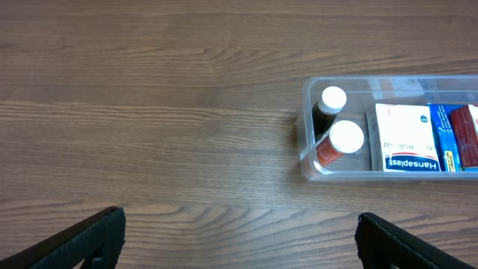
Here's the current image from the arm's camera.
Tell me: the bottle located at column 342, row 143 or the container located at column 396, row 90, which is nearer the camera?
The bottle
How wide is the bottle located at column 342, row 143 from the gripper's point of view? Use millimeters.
Approximately 29 millimeters
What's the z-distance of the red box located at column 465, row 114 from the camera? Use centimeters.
Approximately 33.7 centimeters
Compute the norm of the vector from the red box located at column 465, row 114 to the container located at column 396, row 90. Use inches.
Approximately 4.0 inches
